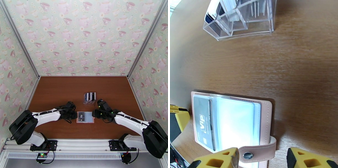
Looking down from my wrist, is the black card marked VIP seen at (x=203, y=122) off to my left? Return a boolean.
True

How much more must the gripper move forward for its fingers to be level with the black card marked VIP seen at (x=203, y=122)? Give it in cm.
6.8 centimetres

